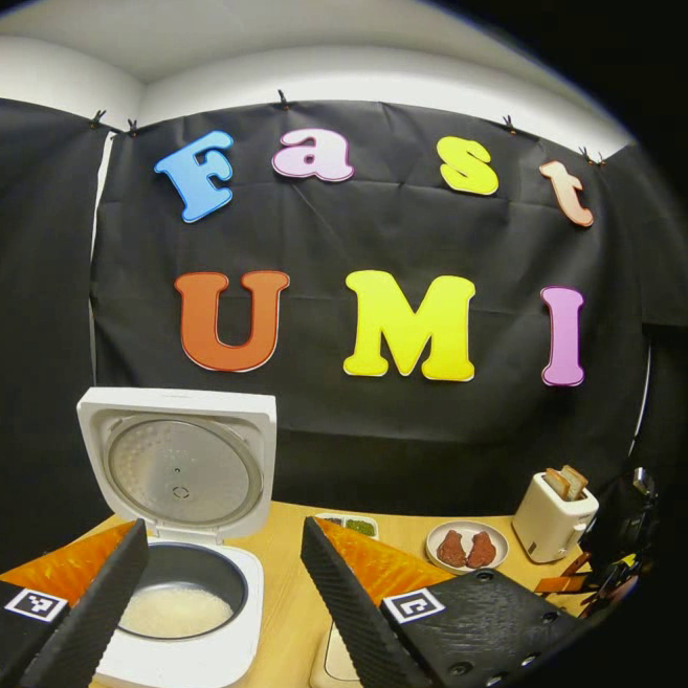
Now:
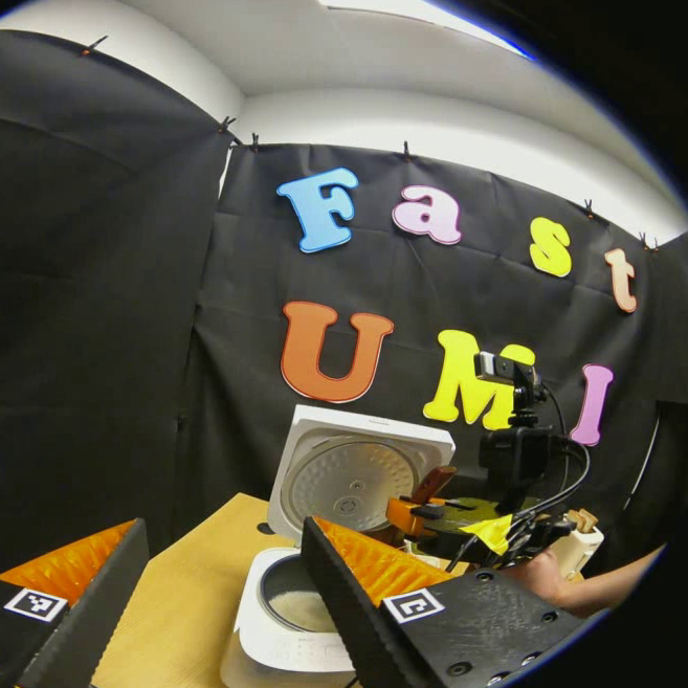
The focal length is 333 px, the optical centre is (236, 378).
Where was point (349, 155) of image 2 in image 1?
[223, 117]
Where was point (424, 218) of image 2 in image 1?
[308, 160]
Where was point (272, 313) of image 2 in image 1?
[166, 291]
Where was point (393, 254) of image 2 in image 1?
[280, 204]
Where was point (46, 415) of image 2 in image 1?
out of view
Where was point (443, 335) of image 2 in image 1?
[352, 278]
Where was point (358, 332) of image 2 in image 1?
[252, 292]
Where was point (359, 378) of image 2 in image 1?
[262, 341]
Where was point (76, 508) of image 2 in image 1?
[20, 510]
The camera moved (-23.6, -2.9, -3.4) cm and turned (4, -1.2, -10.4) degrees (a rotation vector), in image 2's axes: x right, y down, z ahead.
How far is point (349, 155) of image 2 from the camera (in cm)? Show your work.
Same point in image 1: (223, 117)
Lens distortion: too large to triangulate
Estimated depth ≈ 83.7 cm
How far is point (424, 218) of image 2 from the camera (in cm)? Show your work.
Same point in image 1: (308, 160)
Lens distortion: too large to triangulate
Estimated depth ≈ 77.7 cm
